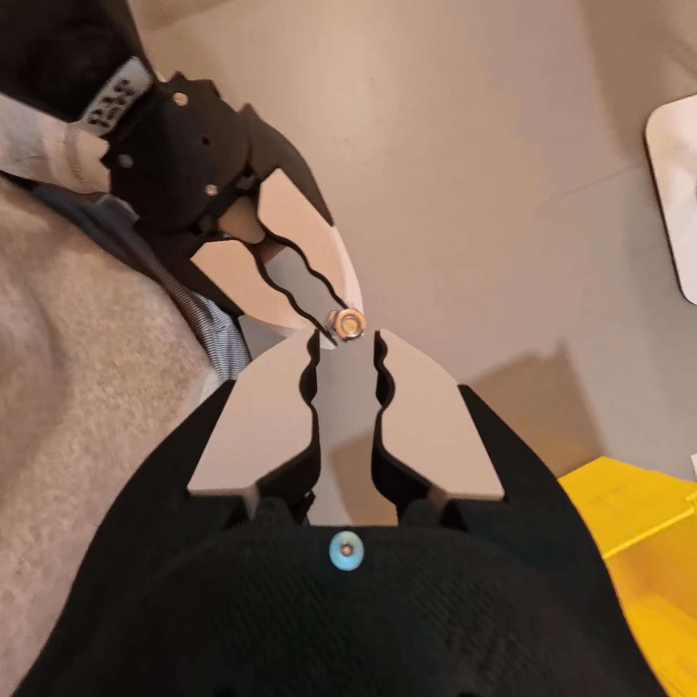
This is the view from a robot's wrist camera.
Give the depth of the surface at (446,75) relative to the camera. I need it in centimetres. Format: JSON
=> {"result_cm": 29.9}
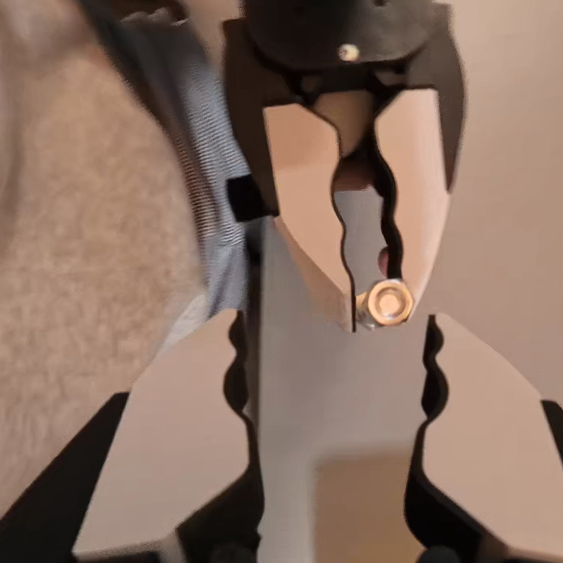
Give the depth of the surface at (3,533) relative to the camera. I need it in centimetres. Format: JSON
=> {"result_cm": 6.5}
